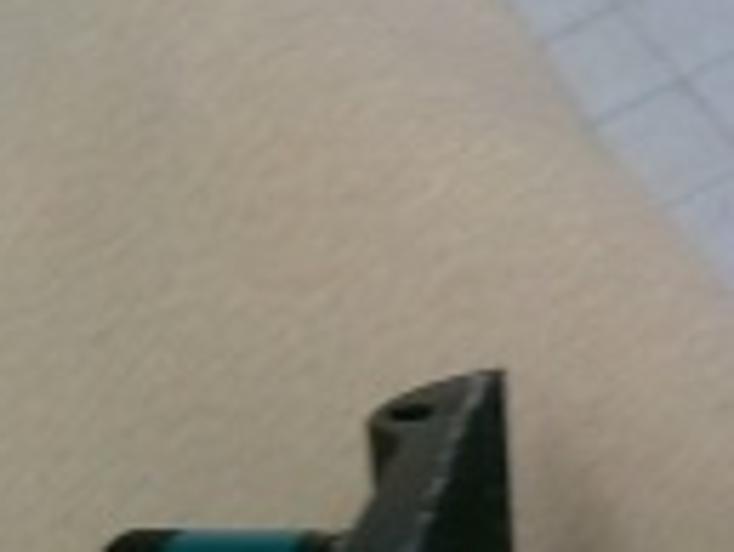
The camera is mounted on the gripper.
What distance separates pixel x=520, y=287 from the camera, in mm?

147

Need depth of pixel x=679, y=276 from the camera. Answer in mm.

143

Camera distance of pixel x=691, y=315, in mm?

136

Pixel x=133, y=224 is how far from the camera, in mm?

179

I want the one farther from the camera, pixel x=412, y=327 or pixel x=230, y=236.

pixel x=230, y=236

